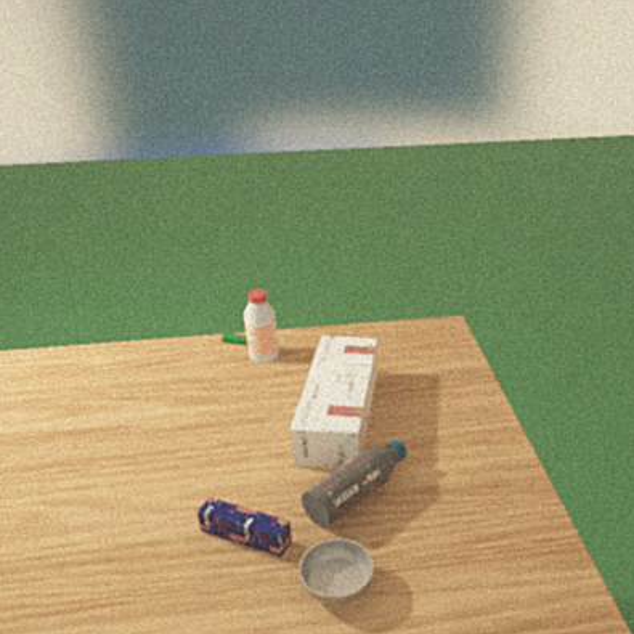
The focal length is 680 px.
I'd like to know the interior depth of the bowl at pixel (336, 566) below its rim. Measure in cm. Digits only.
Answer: 2.3
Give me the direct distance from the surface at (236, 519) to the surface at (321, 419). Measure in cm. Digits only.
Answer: 19.4
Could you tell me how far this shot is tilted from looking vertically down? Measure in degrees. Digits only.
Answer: 61
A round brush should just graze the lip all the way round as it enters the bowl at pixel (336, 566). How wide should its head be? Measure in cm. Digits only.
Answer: 8.3
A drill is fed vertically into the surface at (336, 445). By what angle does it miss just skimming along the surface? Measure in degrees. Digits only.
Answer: 0
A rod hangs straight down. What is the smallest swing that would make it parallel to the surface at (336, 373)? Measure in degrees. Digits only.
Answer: 90
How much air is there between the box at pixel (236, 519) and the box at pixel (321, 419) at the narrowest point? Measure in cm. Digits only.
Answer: 13.0
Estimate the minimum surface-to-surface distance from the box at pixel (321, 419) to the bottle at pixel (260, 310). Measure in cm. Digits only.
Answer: 9.6
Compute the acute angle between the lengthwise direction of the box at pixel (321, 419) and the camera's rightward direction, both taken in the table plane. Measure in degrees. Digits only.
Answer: 80
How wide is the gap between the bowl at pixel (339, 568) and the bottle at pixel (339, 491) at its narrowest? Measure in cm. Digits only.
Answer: 3.6
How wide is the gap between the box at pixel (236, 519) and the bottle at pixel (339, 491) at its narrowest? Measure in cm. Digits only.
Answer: 4.0
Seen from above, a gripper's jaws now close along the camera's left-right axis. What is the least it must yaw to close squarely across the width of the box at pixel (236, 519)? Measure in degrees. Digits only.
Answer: 63
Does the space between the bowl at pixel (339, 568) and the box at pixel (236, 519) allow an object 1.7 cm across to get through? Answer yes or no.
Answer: Yes.
